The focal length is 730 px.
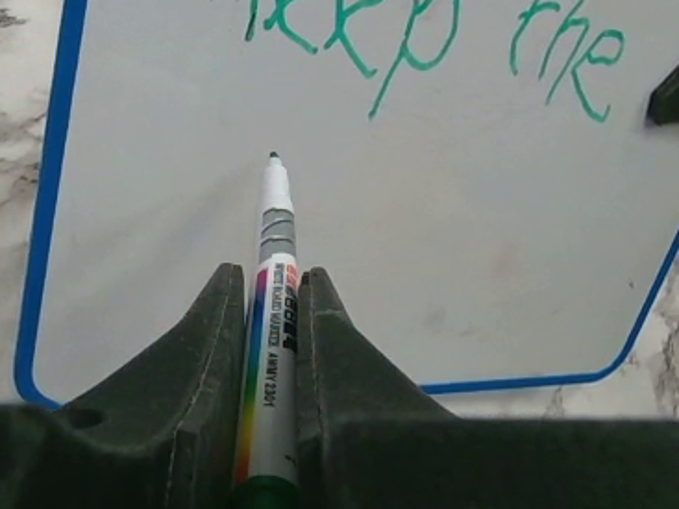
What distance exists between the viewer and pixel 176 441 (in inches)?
2.76

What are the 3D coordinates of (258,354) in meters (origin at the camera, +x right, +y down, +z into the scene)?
(-0.013, 0.016, 0.120)

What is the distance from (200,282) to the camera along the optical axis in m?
0.248

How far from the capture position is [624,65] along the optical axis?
0.289m

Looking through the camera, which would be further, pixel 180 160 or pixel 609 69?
pixel 609 69

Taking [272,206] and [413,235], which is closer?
[272,206]

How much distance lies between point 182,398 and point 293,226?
0.089 metres

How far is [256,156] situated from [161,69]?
0.141 feet

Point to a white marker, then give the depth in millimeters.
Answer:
(272, 282), 144 millimeters

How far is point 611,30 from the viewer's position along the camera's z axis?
27.7 centimetres

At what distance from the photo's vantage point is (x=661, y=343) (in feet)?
1.668

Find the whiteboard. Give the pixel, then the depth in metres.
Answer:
(487, 224), 0.296 metres

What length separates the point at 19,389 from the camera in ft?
0.777

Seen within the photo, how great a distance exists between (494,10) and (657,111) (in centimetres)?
9.9

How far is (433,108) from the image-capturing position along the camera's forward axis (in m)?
0.257

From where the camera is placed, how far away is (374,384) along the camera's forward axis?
0.296ft

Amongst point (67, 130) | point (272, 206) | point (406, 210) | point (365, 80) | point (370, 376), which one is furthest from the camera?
point (406, 210)

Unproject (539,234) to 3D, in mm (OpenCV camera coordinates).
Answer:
(85, -9, 312)

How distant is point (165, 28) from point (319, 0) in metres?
0.049
